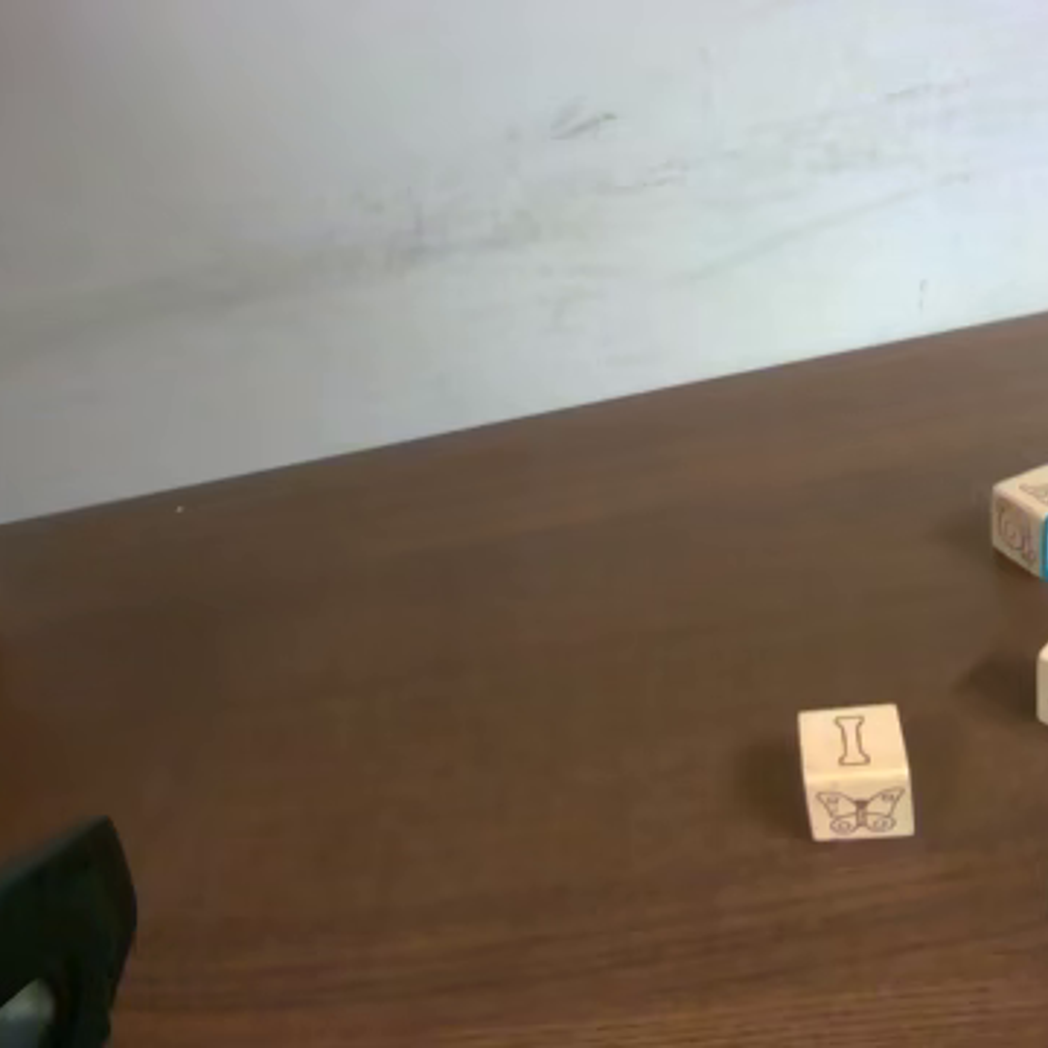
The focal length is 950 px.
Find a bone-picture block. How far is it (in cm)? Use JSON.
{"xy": [860, 784], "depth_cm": 27.3}
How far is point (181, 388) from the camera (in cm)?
63.5
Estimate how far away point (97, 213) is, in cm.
57.5
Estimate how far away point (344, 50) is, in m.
0.525
